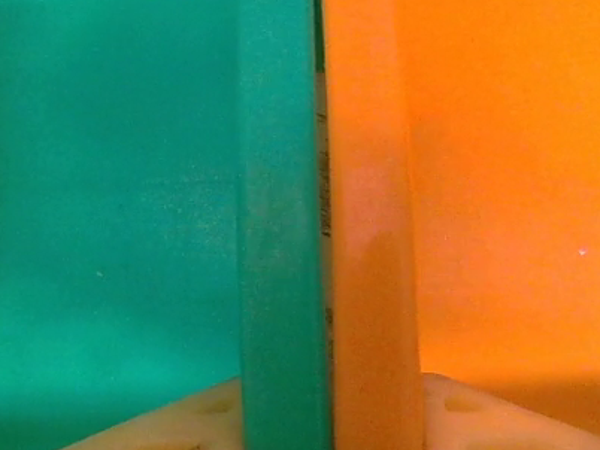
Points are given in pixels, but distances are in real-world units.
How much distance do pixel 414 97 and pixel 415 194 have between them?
2.6 centimetres

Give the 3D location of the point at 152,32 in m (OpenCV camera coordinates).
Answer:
(-0.040, -0.053, 0.158)

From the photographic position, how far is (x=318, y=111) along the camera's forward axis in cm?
7.3

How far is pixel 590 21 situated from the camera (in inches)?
5.81

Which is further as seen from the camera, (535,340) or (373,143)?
(535,340)

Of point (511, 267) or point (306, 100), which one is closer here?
point (306, 100)

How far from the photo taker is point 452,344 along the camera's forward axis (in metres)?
0.138

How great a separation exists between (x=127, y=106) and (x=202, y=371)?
72 mm

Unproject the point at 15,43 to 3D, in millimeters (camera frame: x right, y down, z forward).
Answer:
(-78, -50, 161)

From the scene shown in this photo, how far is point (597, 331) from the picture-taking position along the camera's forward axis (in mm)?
135

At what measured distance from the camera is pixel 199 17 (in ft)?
0.516

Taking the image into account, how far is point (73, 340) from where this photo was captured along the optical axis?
0.147 meters

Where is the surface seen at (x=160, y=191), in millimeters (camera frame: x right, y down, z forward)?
(-36, -9, 151)

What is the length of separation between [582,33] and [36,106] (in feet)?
0.483

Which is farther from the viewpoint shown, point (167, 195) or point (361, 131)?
point (167, 195)

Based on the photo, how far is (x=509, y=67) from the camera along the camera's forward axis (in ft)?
0.484

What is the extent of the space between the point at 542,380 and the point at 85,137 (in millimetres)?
130

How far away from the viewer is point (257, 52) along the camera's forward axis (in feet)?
0.243

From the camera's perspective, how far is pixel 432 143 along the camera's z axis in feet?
0.478

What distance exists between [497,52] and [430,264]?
59mm

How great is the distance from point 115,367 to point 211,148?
0.193 ft
